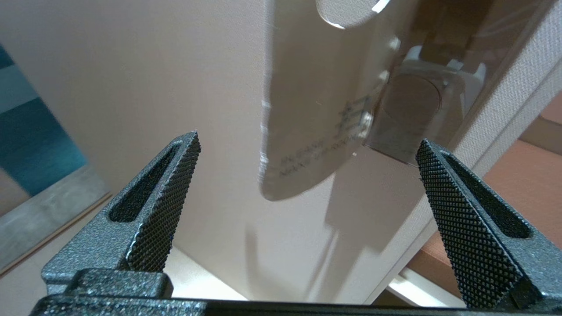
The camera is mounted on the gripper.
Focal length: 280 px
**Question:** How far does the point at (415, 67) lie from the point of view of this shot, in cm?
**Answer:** 16.6 centimetres

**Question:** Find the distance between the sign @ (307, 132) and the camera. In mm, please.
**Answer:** 146 millimetres

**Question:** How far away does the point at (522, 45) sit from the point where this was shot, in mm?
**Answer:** 141 millimetres

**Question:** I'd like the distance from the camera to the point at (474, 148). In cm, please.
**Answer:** 19.3 centimetres

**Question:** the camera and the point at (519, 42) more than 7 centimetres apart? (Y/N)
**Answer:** Y

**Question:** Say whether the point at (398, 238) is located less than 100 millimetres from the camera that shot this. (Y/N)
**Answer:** N

